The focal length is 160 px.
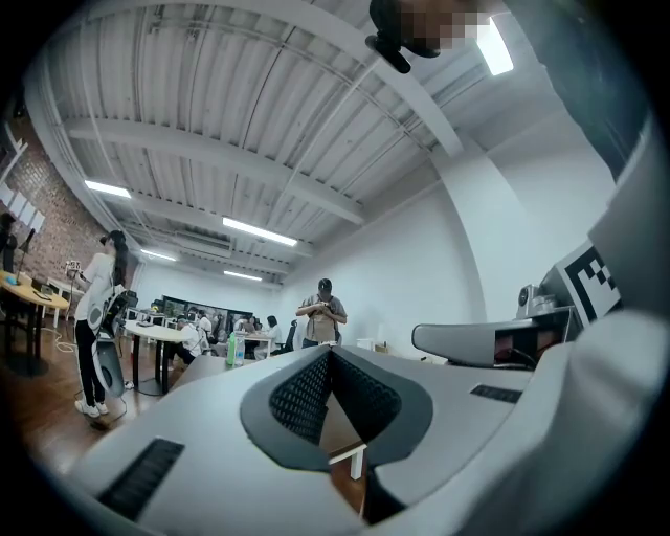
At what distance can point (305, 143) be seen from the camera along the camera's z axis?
1.62m

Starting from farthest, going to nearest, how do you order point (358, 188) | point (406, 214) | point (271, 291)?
point (271, 291) > point (358, 188) > point (406, 214)

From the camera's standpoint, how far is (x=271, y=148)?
1.66 meters

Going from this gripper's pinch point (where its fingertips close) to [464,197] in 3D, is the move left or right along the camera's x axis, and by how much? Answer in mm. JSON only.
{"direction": "right", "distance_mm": 1265}

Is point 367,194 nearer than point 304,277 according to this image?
Yes

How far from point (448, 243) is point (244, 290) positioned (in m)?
5.99

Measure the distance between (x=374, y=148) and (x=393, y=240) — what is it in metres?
1.27

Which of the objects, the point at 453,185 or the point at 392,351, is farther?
the point at 392,351

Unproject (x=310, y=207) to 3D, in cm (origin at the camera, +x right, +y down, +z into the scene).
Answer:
(-43.2, -108.6, 277.1)

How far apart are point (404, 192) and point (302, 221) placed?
2033 millimetres

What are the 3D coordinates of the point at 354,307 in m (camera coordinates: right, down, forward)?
(0.335, 0.666, 2.528)

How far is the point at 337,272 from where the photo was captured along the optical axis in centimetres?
310.1

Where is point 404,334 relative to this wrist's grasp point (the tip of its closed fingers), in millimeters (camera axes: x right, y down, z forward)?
(846, 767, 1618)

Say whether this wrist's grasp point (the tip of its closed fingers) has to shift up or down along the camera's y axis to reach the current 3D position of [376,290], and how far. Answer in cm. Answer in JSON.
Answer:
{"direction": "down", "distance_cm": 29.3}

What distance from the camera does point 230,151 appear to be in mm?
1485

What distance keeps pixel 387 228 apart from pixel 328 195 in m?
1.03

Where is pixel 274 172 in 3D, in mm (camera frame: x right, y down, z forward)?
(-765, -1228, 1793)

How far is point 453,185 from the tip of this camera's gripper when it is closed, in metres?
1.94

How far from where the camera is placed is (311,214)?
9.689 feet

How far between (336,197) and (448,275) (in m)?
1.88

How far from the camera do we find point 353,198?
2555mm

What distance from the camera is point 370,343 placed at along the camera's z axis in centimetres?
149.1

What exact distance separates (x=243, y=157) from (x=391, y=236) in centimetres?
226.1

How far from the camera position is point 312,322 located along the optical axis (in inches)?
77.71

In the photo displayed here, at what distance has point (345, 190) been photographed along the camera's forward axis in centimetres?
237.8

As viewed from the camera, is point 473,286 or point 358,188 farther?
point 358,188

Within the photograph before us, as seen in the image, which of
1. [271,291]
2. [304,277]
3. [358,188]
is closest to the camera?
[358,188]
